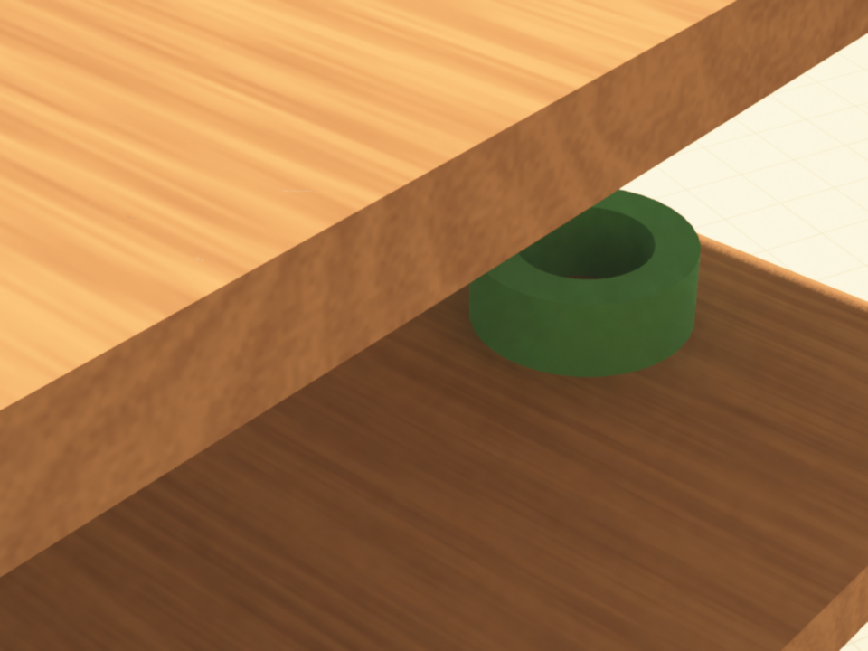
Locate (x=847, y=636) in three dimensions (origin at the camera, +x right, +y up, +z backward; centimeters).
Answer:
(8.1, -6.1, -36.0)

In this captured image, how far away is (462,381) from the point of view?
0.406 m

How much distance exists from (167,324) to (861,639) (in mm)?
427

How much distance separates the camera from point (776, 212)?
2.547 ft

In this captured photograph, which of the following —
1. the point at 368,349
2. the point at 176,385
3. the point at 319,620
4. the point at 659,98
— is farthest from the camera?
the point at 368,349

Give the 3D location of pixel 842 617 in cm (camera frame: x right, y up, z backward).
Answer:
(7.8, -5.6, -35.4)

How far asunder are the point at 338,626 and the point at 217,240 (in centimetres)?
16.7

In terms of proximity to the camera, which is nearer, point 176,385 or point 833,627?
point 176,385

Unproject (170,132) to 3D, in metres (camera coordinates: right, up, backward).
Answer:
(-0.029, 0.022, -0.206)

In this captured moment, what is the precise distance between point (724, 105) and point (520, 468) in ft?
0.491

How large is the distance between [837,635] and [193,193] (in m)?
0.205

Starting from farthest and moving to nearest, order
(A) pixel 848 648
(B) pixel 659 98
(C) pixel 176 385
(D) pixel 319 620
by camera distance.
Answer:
(A) pixel 848 648 > (D) pixel 319 620 > (B) pixel 659 98 > (C) pixel 176 385

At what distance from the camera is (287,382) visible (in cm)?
19.3

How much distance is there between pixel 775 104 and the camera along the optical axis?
85.9 cm

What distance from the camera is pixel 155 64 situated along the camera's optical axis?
0.221 meters

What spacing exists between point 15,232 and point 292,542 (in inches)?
7.12

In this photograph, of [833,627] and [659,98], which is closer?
[659,98]

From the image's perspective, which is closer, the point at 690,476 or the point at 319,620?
the point at 319,620

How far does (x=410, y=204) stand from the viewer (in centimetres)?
19.8

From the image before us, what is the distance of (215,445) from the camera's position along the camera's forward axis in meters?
0.387

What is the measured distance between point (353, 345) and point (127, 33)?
2.21 inches

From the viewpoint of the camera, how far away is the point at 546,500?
1.217ft

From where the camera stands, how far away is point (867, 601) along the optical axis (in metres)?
0.361
